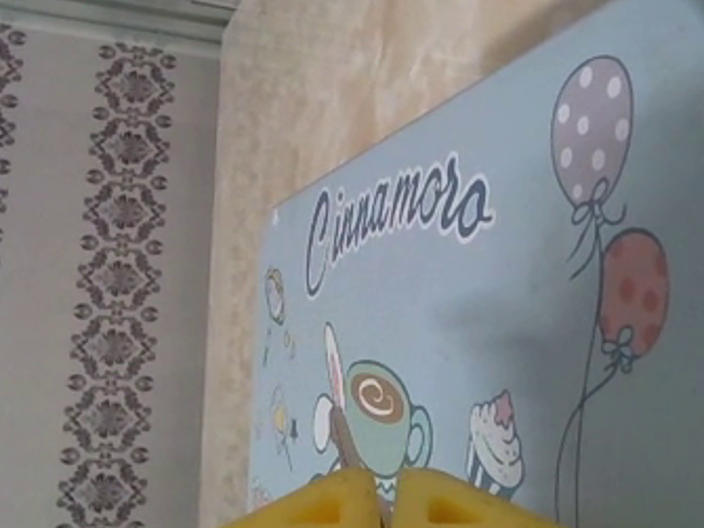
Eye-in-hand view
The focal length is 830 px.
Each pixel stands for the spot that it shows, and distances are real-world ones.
Work out how far point (x=646, y=524) is from point (x=360, y=141).
12.2 inches
Work out how far point (x=53, y=230) is from point (x=551, y=80).
26.8 inches
Work out how far point (x=135, y=85) is from point (x=471, y=520).
29.3 inches
Next: point (x=551, y=80) or point (x=349, y=9), which is closer to the camera?
Point (x=551, y=80)
Compare the depth of point (x=53, y=230) and point (x=471, y=520). Which is farther?
Point (x=53, y=230)
Estimate how far from the lens point (x=646, y=524) is.
3.4 inches
How much farther from the camera is point (x=135, y=85) than point (x=360, y=141)?
15.1 inches
